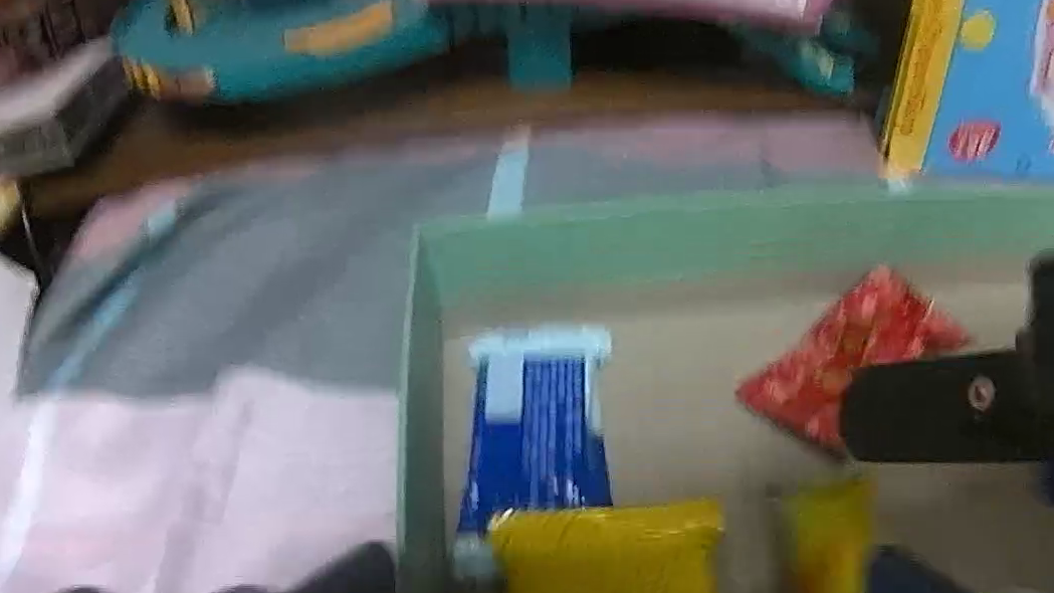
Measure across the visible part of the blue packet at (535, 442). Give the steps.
True span ≈ 4.5 cm
Opposite edges: (472, 443), (601, 441)
Span in the image = √((601 - 472)² + (443 - 441)²) = 129 px
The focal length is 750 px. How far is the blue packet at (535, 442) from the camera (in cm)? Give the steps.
Depth = focal length · true span / span in the image = 750 · 4.5 / 129 = 26.2 cm
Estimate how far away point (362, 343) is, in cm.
29.4
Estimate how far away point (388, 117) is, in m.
0.396
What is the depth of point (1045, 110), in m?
0.375
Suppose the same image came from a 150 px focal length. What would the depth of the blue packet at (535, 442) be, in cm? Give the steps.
Depth = focal length · true span / span in the image = 150 · 4.5 / 129 = 5.2 cm
